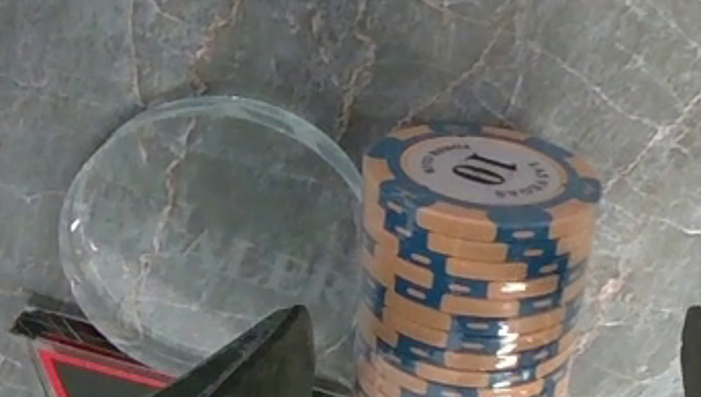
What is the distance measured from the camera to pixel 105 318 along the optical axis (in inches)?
7.10

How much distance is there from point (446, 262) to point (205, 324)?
0.216 ft

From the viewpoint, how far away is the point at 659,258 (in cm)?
17.4

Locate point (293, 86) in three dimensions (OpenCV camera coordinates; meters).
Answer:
(-0.010, -0.020, 0.164)

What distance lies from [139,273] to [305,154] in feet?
0.132

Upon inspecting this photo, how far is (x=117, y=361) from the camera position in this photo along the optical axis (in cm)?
18.4

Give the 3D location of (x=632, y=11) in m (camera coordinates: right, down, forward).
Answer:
(0.050, -0.034, 0.153)

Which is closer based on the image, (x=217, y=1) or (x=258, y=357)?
(x=258, y=357)

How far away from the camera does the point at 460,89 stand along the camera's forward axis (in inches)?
6.37

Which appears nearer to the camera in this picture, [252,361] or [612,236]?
[252,361]

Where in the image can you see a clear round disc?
[201,213]

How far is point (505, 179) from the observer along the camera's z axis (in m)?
0.141

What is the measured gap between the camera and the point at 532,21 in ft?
0.510

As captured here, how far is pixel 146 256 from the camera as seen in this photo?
0.576ft

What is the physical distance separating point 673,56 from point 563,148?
0.088 ft

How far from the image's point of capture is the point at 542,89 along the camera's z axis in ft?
0.526
